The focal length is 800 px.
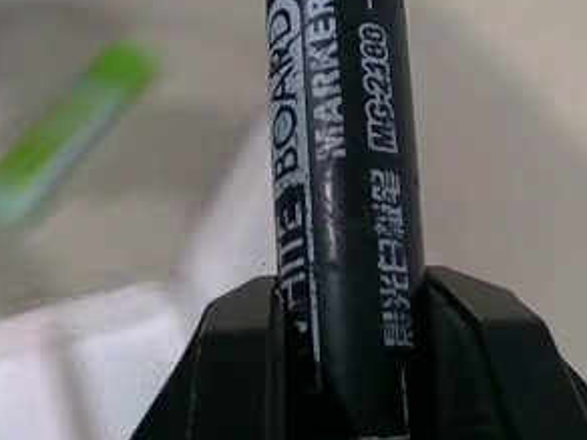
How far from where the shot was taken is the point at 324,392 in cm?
8.4

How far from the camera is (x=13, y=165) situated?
32.0 cm

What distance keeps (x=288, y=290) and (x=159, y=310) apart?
7.34 inches

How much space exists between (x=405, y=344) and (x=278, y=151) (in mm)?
29

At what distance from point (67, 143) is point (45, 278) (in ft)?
0.228

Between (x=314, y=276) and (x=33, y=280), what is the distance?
0.716 ft

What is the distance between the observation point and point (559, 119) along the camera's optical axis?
0.366m

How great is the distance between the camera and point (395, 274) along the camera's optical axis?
8.8 centimetres

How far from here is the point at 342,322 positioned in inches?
3.36

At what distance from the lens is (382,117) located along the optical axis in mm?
93

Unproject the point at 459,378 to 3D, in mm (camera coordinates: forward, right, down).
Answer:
(74, 16, 15)

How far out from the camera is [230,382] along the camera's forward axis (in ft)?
0.229

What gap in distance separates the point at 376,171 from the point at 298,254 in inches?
0.51

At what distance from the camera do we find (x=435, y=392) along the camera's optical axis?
8.3 centimetres

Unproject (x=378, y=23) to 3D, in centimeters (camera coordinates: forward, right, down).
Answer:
(9.7, 1.0, -2.4)

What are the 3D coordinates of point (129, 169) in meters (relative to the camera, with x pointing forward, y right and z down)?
(0.322, -0.066, -0.020)

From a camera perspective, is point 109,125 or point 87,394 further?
point 109,125

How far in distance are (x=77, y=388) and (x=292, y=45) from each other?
7.31 inches

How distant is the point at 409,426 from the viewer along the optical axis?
0.082m
